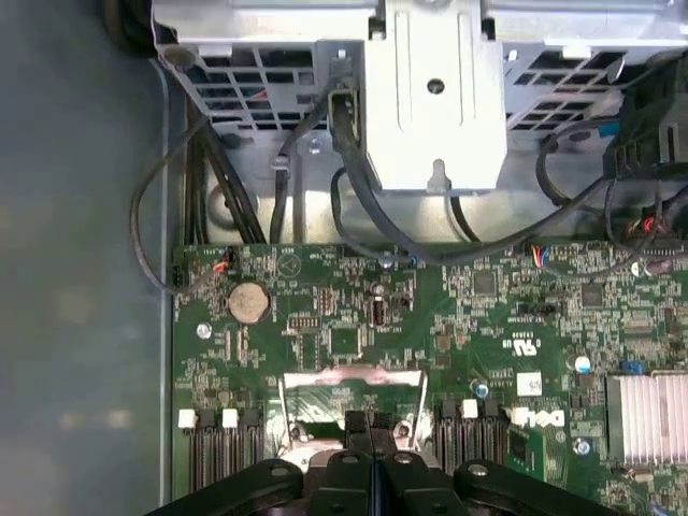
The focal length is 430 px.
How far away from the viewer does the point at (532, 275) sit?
22.5 centimetres
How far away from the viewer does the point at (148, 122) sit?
19.9 centimetres
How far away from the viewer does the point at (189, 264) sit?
22.0 centimetres
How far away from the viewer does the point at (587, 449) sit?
21.9 centimetres
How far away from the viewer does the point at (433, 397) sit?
22.0 centimetres
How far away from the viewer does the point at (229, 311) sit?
21.5 centimetres
